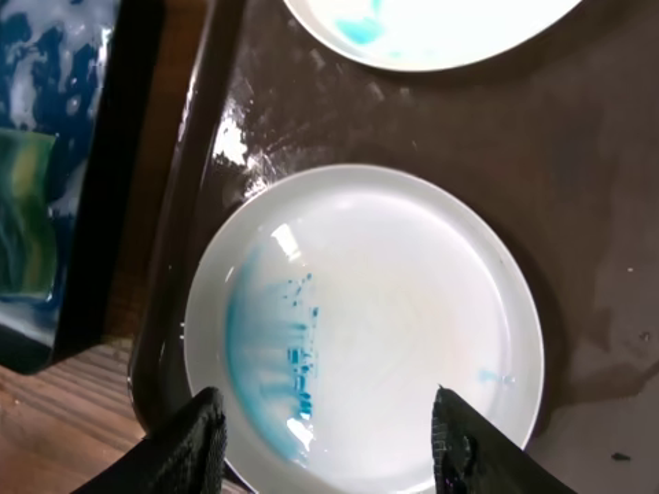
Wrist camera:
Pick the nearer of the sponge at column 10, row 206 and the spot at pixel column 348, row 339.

the spot at pixel column 348, row 339

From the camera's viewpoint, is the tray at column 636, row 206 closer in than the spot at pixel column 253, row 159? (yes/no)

yes

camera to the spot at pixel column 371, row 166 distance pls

0.227 m

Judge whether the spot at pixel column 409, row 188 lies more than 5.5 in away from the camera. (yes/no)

yes

